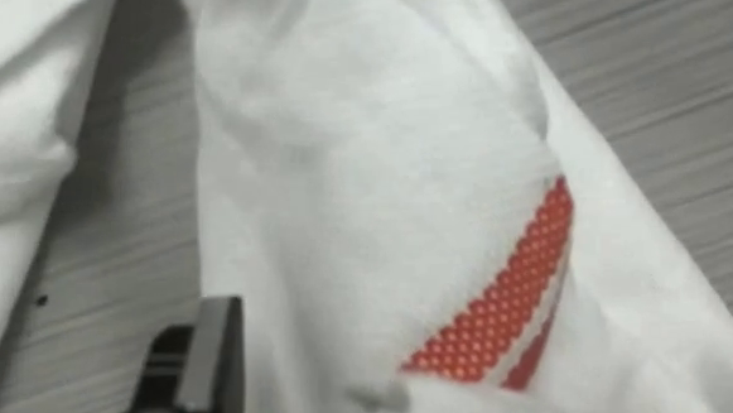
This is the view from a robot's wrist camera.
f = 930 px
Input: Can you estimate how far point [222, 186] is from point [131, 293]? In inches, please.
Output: Around 1.7 in.
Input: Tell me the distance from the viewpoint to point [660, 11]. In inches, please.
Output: 8.1 in from the camera.
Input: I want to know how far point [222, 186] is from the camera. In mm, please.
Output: It's about 179 mm away.
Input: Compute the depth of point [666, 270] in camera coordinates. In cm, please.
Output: The camera is 18.8 cm from point [666, 270].
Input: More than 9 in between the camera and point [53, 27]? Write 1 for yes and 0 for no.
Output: 0
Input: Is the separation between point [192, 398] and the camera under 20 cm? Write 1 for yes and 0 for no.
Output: 1
